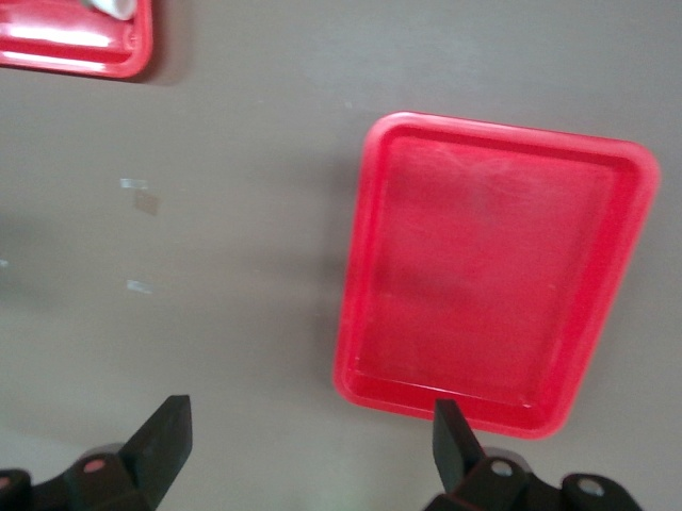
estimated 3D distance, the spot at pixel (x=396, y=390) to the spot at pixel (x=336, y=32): 39.5 cm.
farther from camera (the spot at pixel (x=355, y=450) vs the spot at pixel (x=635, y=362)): The spot at pixel (x=355, y=450).
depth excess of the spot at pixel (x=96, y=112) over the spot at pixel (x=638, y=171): 9.1 cm.
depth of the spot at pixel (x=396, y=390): 49.4 cm.
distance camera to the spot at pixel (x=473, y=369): 48.1 cm.
